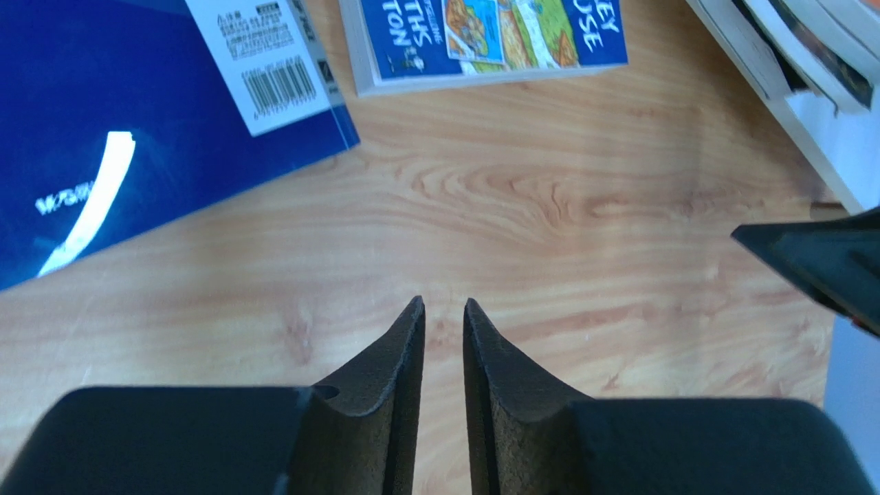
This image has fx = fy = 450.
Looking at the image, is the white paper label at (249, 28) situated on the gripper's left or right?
left

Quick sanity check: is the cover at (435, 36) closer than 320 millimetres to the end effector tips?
Yep.

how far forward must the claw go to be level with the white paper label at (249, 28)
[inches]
5.1

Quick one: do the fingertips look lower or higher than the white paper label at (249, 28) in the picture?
Lower.

